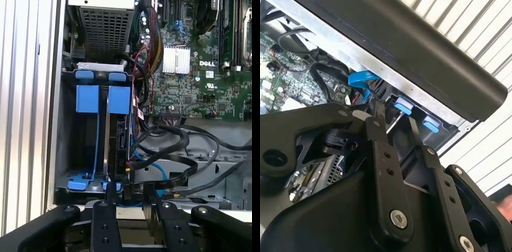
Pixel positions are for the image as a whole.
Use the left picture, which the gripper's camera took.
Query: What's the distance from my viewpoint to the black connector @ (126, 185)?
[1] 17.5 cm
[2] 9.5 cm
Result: 1
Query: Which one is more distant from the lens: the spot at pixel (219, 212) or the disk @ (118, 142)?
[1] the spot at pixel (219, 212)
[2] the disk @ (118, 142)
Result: 2
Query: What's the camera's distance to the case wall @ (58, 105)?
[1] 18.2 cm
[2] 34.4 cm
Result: 1
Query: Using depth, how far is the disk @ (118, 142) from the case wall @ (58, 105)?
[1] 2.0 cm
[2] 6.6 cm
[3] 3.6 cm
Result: 2
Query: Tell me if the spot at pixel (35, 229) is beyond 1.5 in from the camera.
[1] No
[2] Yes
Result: 2
